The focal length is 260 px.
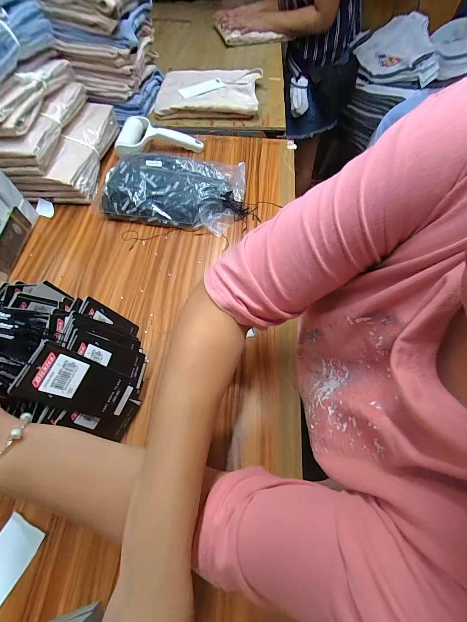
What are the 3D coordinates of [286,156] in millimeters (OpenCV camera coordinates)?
(127, -371, 628)

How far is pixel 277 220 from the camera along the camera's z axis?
8.76 inches

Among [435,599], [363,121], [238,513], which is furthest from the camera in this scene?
[363,121]

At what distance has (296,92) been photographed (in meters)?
1.010

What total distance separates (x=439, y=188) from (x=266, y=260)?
11.7 cm

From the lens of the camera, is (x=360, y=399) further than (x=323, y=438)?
No

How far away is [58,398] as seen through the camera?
0.242 m

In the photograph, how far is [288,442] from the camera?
340 mm

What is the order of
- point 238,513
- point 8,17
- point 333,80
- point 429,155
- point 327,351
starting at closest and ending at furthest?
point 429,155 < point 238,513 < point 327,351 < point 8,17 < point 333,80

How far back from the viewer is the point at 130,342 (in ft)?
1.104

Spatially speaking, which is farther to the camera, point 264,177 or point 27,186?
point 264,177

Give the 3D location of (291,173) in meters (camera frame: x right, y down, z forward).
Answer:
(0.132, -0.315, 0.597)

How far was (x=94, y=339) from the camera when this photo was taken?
10.89 inches

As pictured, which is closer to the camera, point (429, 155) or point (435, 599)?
point (435, 599)

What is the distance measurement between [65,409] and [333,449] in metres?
0.259

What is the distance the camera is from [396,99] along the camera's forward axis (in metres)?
1.301

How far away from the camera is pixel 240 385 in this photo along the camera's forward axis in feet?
1.205

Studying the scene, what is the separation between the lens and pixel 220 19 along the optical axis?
3.152 feet

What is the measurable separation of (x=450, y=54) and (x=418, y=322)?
1.801 meters

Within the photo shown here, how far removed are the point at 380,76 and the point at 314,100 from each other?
2.033 ft

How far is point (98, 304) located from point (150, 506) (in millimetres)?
215

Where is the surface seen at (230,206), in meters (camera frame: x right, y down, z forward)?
(-0.006, -0.209, 0.521)

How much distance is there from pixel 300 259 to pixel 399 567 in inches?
7.53
